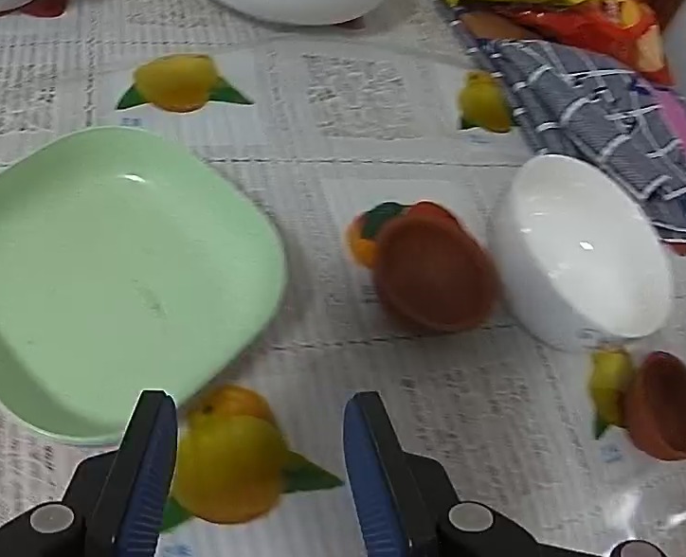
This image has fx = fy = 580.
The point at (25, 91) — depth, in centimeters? It's about 31.0 cm away.
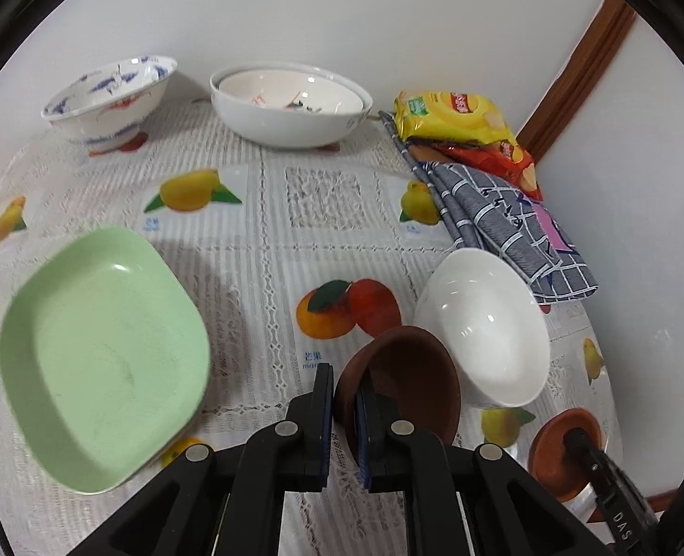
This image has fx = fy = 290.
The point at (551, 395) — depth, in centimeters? It's about 23.0 cm away.
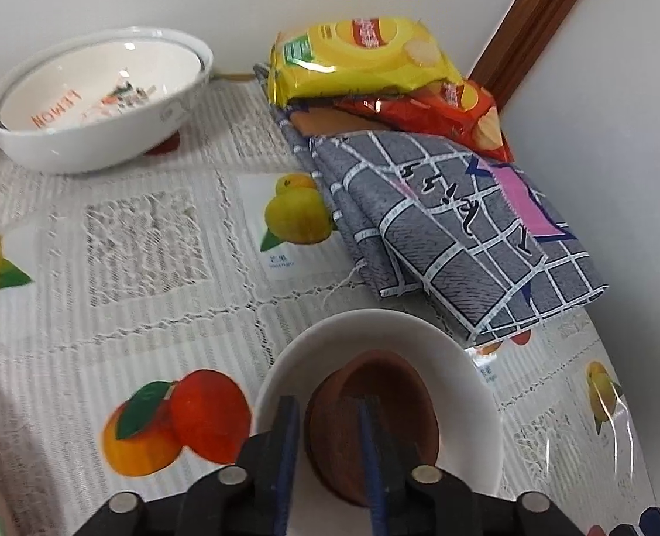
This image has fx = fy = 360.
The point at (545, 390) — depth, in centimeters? It's about 24.9 cm away.
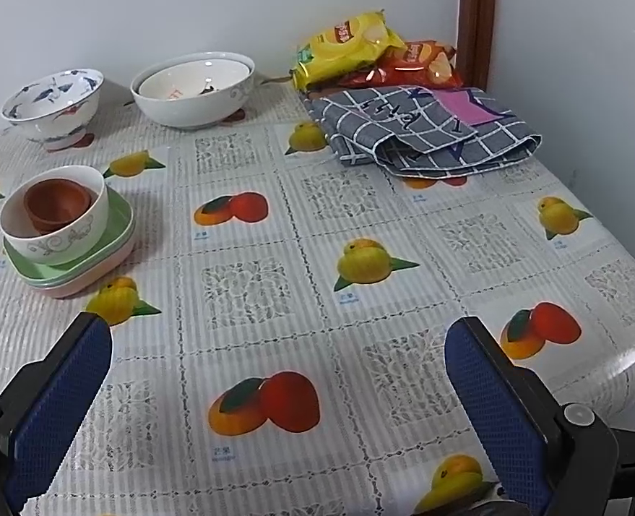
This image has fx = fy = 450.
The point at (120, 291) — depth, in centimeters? It's about 39.9 cm away.
